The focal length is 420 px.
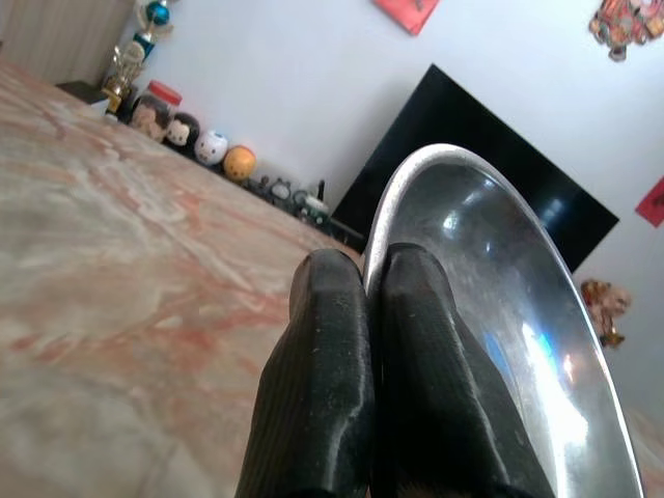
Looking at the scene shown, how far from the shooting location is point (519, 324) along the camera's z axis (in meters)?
0.21

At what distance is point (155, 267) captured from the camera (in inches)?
17.15

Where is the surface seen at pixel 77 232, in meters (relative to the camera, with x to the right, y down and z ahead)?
(-0.253, -0.018, 0.408)

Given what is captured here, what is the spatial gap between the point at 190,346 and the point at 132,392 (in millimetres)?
76

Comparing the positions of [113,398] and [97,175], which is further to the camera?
[97,175]

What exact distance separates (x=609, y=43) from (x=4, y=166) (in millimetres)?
1831

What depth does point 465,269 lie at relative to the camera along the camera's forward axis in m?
0.19

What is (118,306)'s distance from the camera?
35.4cm

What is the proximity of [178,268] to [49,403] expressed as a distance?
8.67 inches

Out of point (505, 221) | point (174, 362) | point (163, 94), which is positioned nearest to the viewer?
point (505, 221)

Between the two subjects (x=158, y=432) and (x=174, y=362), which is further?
(x=174, y=362)

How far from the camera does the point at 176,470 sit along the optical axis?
262mm

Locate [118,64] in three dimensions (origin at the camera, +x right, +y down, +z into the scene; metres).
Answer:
(-0.626, -0.537, 1.198)

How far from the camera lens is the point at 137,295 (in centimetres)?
38.1

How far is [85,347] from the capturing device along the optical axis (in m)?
0.30

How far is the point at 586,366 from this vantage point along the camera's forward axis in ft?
0.68

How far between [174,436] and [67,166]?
1.274 feet

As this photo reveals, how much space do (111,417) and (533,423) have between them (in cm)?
24.8

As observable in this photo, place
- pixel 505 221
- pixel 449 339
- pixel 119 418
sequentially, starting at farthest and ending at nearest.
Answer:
pixel 119 418 > pixel 505 221 > pixel 449 339

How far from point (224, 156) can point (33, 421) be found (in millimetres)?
1243

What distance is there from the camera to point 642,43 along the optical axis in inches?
59.73

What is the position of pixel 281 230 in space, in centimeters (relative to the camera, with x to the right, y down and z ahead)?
(-9.8, -3.6, 76.0)
